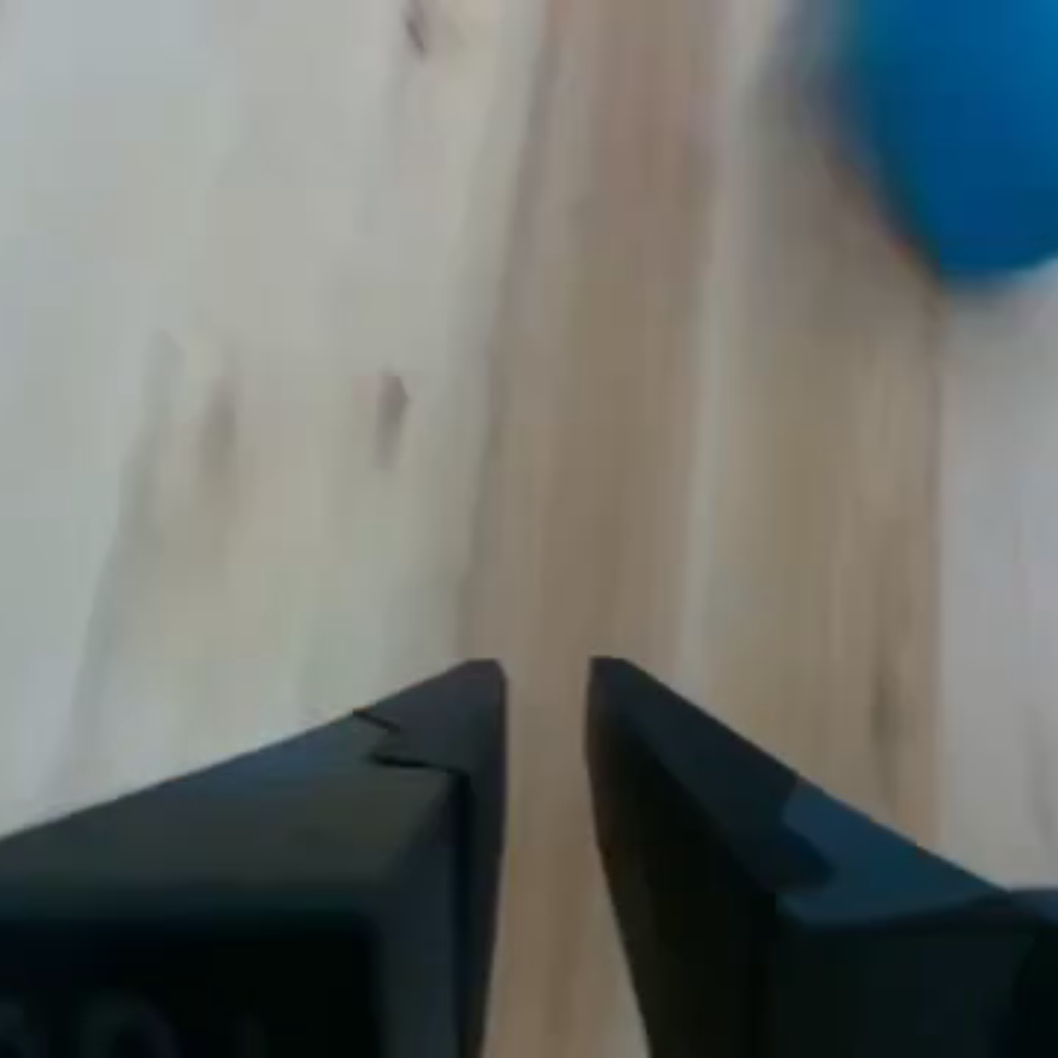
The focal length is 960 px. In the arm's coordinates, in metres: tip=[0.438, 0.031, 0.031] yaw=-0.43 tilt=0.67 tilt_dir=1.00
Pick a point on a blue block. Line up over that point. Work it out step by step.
Blue block: at (1012, 104)
Going straight down, the gripper lands at: (500, 736)
Gap right in the picture ≈ 0.081 m
Gap up in the picture ≈ 0.099 m
Picture right, in the arm's axes = (cos(yaw), sin(yaw)) = (cos(-0.43), sin(-0.43)) = (0.909, -0.417)
Picture up, in the arm's axes = (-sin(yaw), cos(yaw)) = (0.417, 0.909)
Move = gap right * picture right + gap up * picture up = 0.081 * (0.909, -0.417) + 0.099 * (0.417, 0.909) = (0.115, 0.056) m
Target = tip + move = (0.438, 0.031) + (0.115, 0.056) = (0.553, 0.087) m
Length of the move = sqrt(0.115^2 + 0.056^2) = 0.128 m
Lined up already (within 0.02 m)? 0.128 >= 0.02, so no
